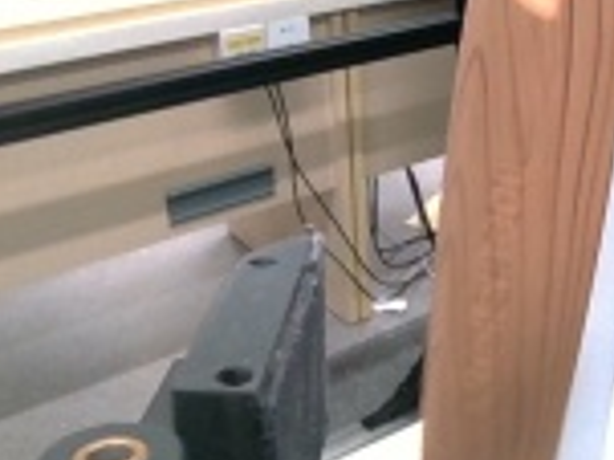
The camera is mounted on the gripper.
> Taking depth into account, what's the distance between the spot at (400, 111) and the spot at (136, 274) in feet? Digits only.
2.5
> Find the distance between the spot at (136, 274) and the camera. Answer in feet. Digits only.
6.8
> Any idea how far the spot at (380, 83) is from the spot at (408, 140) in feet? Digits only.
0.5
> Could you figure out which of the spot at (193, 217) and the spot at (67, 356) is farther away?
spot at (67, 356)
> I want to know how far the spot at (380, 83) is from the camera. Answer in feet. Digits only.
5.3
> Let me know the depth of the spot at (408, 140). Answer in feet. Digits only.
5.6
> the depth at the spot at (400, 111) in feet? Digits only.
5.5
